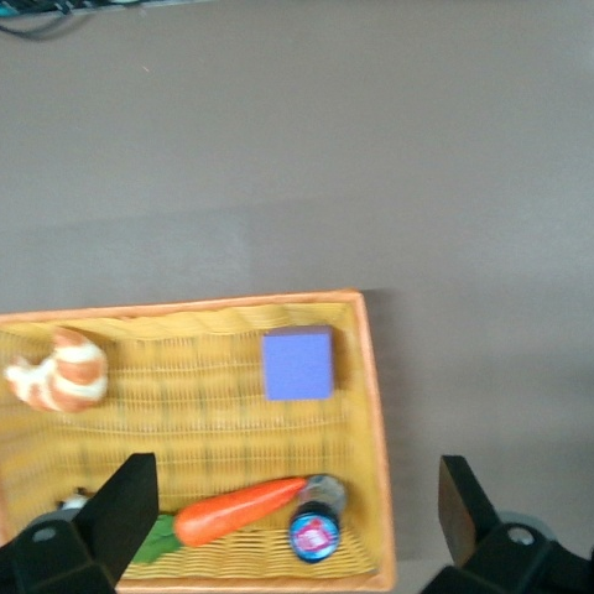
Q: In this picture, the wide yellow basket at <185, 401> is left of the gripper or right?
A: left
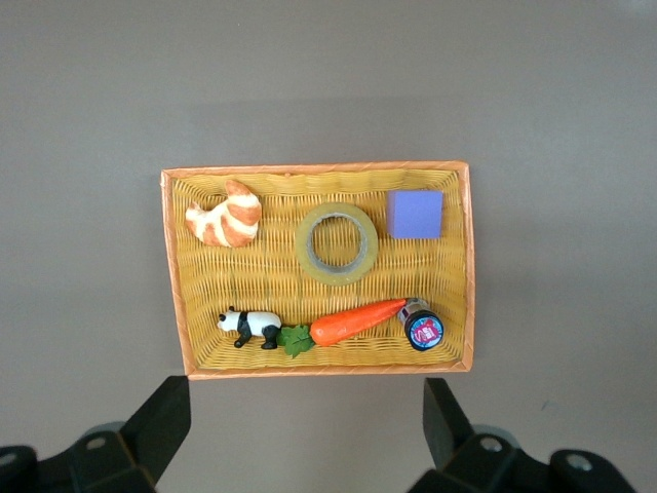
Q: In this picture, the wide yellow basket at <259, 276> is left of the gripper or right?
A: left
